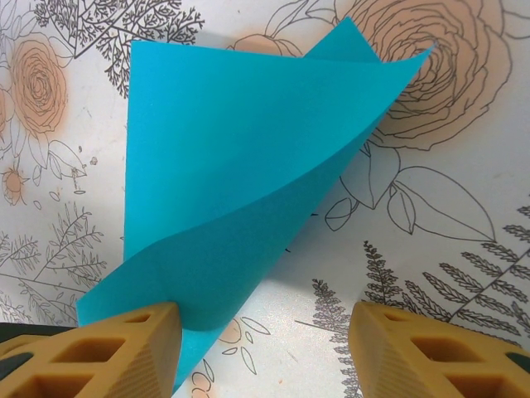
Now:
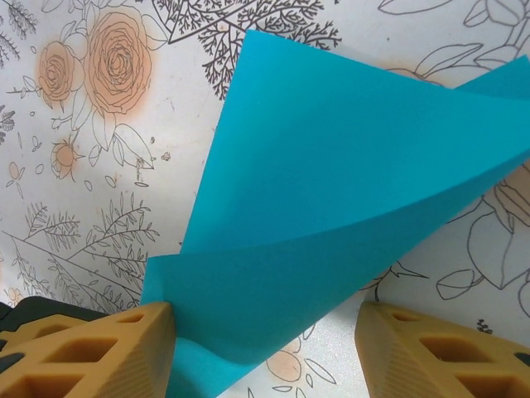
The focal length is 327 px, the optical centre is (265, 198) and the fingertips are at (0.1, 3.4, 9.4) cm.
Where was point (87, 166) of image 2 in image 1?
[33, 187]
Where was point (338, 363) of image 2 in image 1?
[267, 314]
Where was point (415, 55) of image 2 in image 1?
[262, 19]
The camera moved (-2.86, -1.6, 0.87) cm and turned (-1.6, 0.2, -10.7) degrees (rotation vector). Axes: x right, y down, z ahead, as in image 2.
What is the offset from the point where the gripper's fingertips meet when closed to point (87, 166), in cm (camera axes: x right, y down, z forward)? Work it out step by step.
In image 1: (33, 187)
Lens distortion: small
Without the rotation = (33, 187) rotated by (1.6, -0.2, 10.7) degrees = (38, 135)
Shift in x = 38 - 87 = -49 px
Pixels from centre = 38 - 265 = -227 px
Depth = (focal length · move right - pixels from centre · move ahead) / shift = (327 · (-2.86) - (-227) · 0.87) / (-49) = (-935.22 - (-197.49)) / (-49) = -737.73 / (-49) = 15.1 cm
Right of the camera = (x - centre x) · depth / focal length = (87 - 265) · 15.1 / 327 = -8.2 cm
Down from the camera = (y - centre y) · depth / focal length = (166 - 198) · 15.1 / 327 = -1.5 cm
Offset = (right, down, depth) - fingertips = (-8.2, -1.5, 15.1) - (0.1, 3.4, 9.4) = (-8.3, -4.9, 5.7) cm
Would closing now pinch that exact spot? no
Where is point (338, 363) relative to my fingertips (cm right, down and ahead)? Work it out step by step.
In image 1: (267, 314)
Lens distortion: small
Without the rotation = (267, 314) rotated by (1.6, -0.2, 10.7) degrees = (245, 302)
Shift in x = 245 - 338 = -93 px
Pixels from centre = 245 - 265 = -20 px
Depth = (focal length · move right - pixels from centre · move ahead) / shift = (327 · (-2.86) - (-20) · 0.87) / (-93) = (-935.22 - (-17.4)) / (-93) = -917.82 / (-93) = 9.9 cm
Right of the camera = (x - centre x) · depth / focal length = (338 - 265) · 9.9 / 327 = 2.2 cm
Down from the camera = (y - centre y) · depth / focal length = (363 - 198) · 9.9 / 327 = 5.0 cm
Offset = (right, down, depth) - fingertips = (2.2, 5.0, 9.9) - (0.1, 3.4, 9.4) = (2.1, 1.6, 0.5) cm
Would closing now pinch that exact spot? maybe
